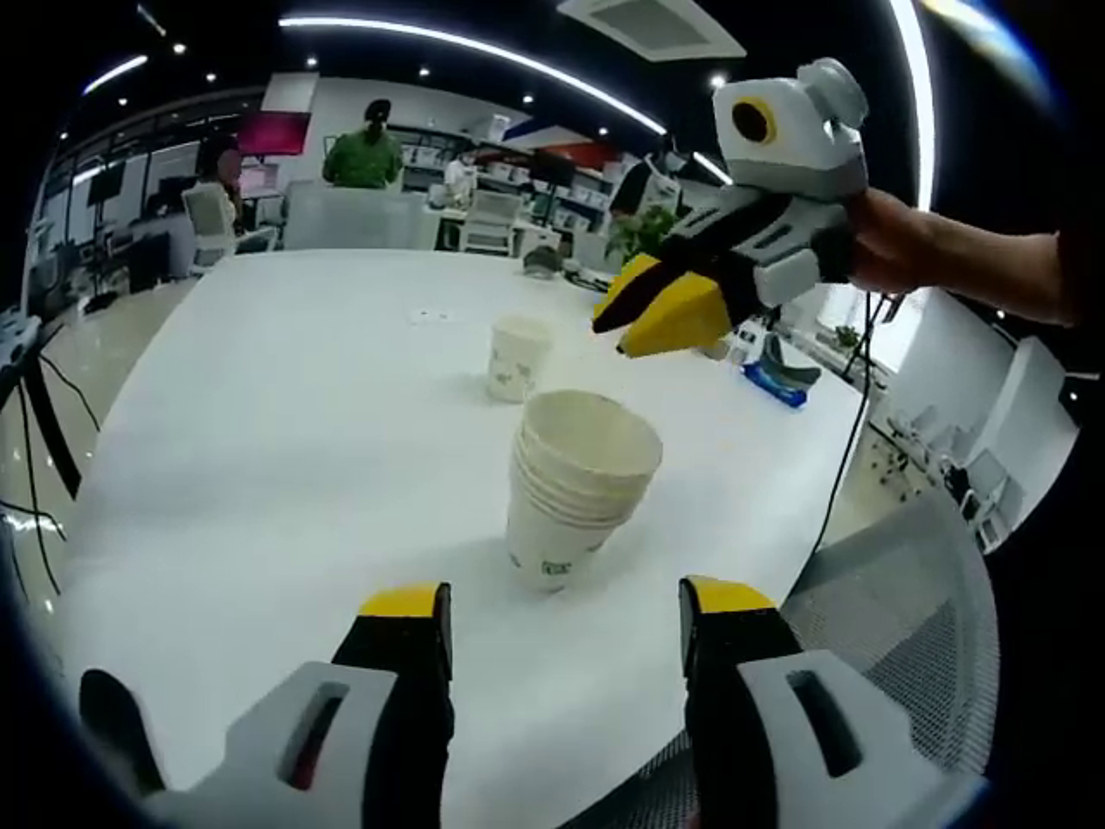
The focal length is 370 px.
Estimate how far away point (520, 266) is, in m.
1.14
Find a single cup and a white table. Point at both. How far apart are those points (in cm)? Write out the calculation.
Single cup: pixel (518, 358), depth ≈ 37.1 cm
White table: pixel (259, 398), depth ≈ 28.2 cm
Offset across the image ≈ 27.2 cm
Depth offset = 37.1 - 28.2 = 8.9 cm
Total distance = √(offset across the image² + depth offset²) = √(27.2² + 8.9²) = 28.6 cm
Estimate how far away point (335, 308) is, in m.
0.50
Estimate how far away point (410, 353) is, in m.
0.44
